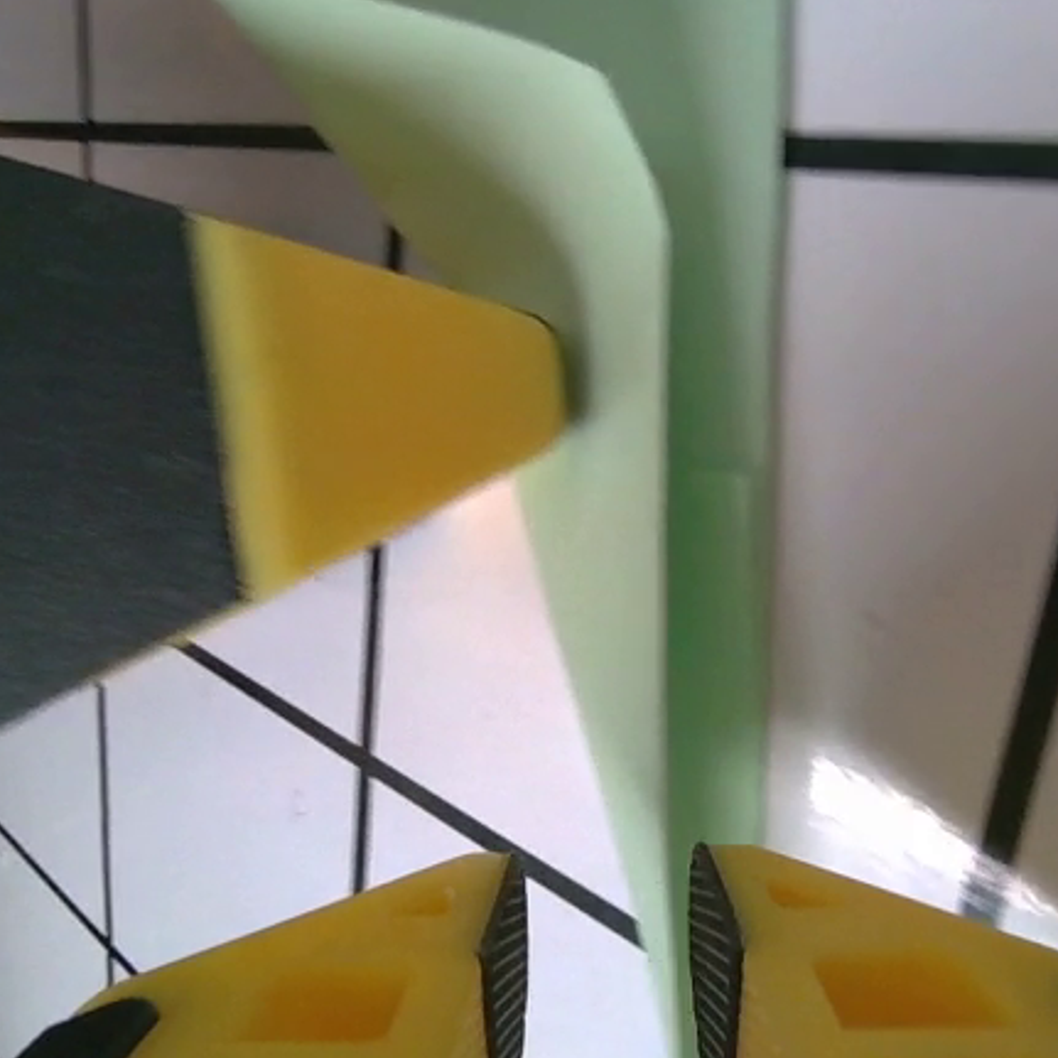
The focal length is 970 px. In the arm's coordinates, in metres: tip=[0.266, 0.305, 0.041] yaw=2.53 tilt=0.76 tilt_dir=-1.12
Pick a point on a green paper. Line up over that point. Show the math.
Green paper: pixel (553, 114)
Going straight down, the gripper lands at: (766, 804)
Gap right in the picture ≈ -0.027 m
Gap up in the picture ≈ 0.084 m
Picture right, in the arm's axes = (cos(yaw), sin(yaw)) = (cos(2.53), sin(2.53)) = (-0.819, 0.574)
Picture up, in the arm's axes = (-sin(yaw), cos(yaw)) = (-0.574, -0.819)
Move = gap right * picture right + gap up * picture up = -0.027 * (-0.819, 0.574) + 0.084 * (-0.574, -0.819) = (-0.026, -0.084) m
Target = tip + move = (0.266, 0.305) + (-0.026, -0.084) = (0.240, 0.221) m
Distance to move = sqrt((-0.026)^2 + (-0.084)^2) = 0.088 m
Lined up before the move (within 0.02 m)? 0.088 >= 0.02, so no
